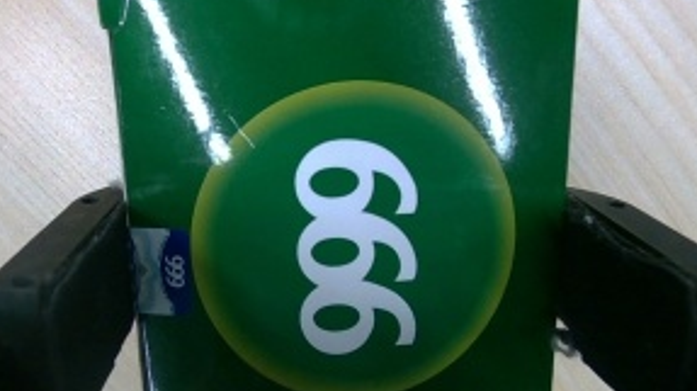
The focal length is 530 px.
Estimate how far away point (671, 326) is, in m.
0.07
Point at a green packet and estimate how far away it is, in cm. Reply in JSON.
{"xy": [343, 108], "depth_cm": 7.8}
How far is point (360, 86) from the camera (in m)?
0.08
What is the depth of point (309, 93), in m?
0.08
